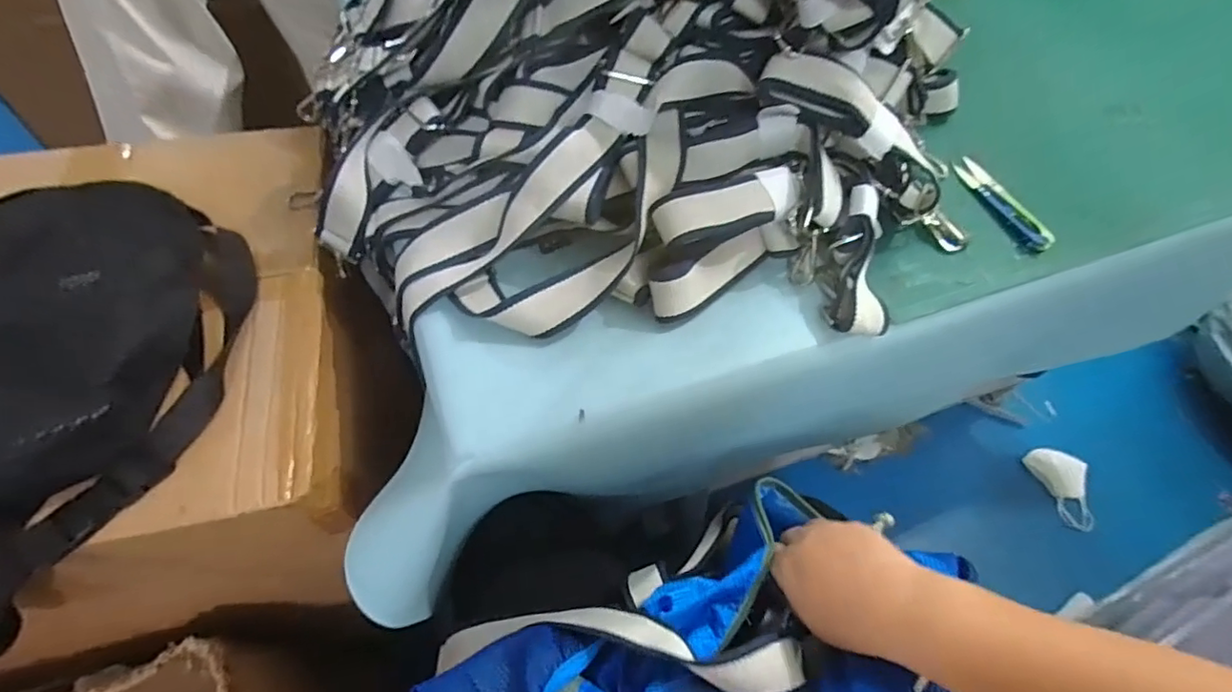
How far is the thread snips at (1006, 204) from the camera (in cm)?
51.4
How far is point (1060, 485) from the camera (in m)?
1.143
